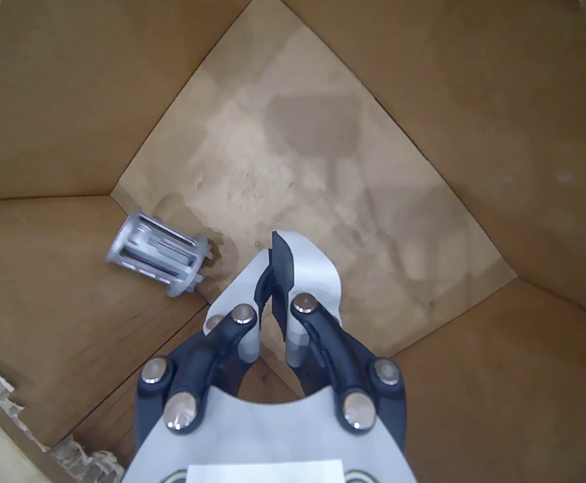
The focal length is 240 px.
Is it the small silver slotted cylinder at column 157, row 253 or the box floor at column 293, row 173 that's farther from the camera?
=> The box floor
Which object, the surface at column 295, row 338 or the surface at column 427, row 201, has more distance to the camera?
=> The surface at column 427, row 201
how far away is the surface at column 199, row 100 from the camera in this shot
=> Approximately 7.5 inches
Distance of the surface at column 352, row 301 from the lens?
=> Approximately 8.4 inches
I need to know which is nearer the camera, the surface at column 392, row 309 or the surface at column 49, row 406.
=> The surface at column 49, row 406
